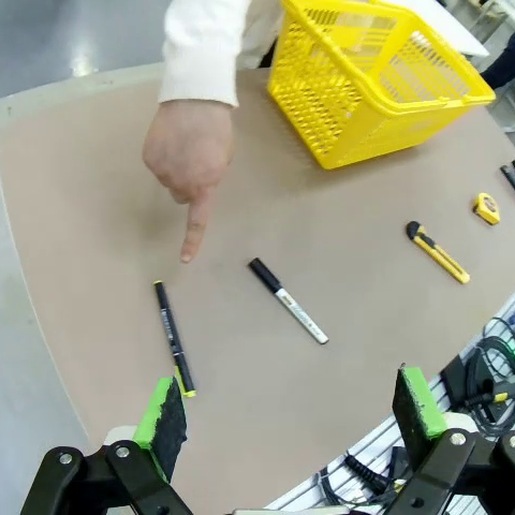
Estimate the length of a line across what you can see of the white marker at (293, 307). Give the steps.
True size ≈ 13.5 cm
Opposite edges: (252, 260), (324, 342)
Size in the image = sqrt((324 - 252)^2 + (342 - 260)^2) = 109 px
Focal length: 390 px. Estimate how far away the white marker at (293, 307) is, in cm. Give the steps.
Depth = focal length * true size / size in the image = 390 * 13.5 / 109 = 48.3 cm
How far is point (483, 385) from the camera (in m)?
0.708
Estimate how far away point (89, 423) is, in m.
0.342
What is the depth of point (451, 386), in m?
0.686
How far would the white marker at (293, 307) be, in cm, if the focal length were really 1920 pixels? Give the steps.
Depth = focal length * true size / size in the image = 1920 * 13.5 / 109 = 237.8 cm
